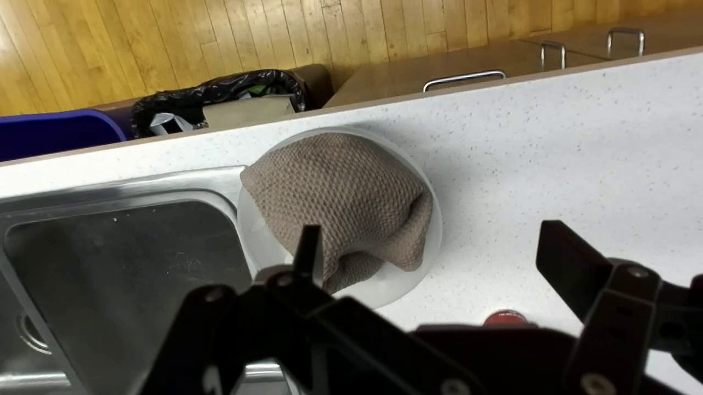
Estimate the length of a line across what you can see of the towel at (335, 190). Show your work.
Real size ≈ 14.6 cm
Edge pixels: (299, 139), (386, 260)
Size in pixels = sqrt((386 - 299)^2 + (260 - 139)^2) = 149 px
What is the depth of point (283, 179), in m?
0.361
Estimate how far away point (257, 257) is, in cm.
43.6
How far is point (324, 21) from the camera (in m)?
1.130
